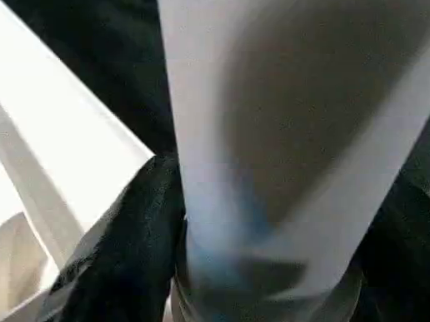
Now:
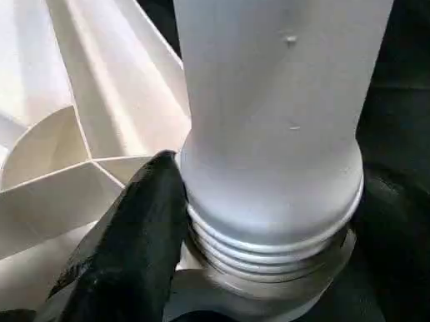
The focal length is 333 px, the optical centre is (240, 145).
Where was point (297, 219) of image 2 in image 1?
out of view
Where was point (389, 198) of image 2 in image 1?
on the gripper
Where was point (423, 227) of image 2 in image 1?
on the gripper
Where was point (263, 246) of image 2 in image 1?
out of view
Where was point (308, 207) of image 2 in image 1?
out of view
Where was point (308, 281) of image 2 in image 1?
on the gripper
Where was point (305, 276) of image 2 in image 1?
on the gripper
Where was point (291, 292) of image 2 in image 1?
out of view
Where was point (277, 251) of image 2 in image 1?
out of view
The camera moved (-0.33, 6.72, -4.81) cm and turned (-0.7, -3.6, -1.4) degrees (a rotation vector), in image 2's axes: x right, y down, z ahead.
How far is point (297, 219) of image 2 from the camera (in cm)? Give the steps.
Same point in image 1: out of view, so can't triangulate
Estimated depth ≈ 7.0 cm
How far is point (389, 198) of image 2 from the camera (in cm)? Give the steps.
Same point in image 1: it moves with the camera, so can't triangulate
Estimated depth ≈ 7.2 cm
